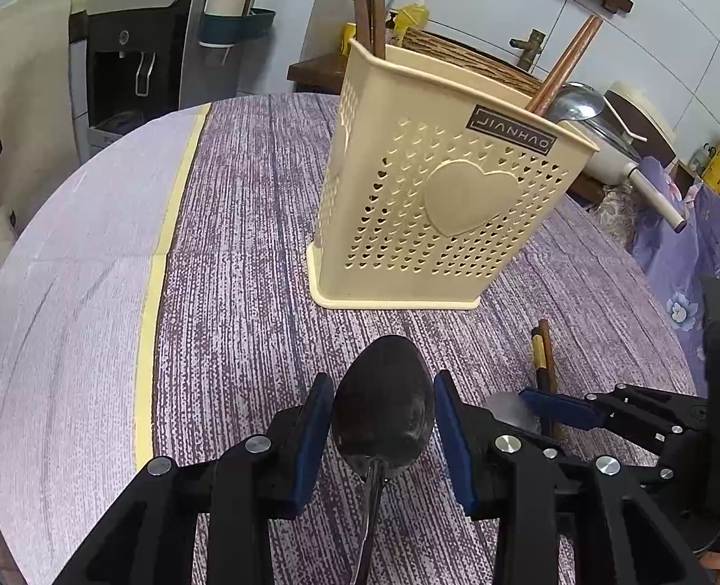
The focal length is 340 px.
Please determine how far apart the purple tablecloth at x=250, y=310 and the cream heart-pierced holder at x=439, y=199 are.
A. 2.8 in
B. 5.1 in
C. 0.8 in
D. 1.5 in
B
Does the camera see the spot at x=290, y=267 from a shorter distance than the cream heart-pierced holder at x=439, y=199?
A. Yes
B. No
B
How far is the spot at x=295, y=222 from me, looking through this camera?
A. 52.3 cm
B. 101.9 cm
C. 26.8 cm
C
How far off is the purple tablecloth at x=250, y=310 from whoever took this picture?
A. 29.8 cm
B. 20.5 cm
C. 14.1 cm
B
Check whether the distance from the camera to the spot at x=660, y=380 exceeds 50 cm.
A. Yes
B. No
B
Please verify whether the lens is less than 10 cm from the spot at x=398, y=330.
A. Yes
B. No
B
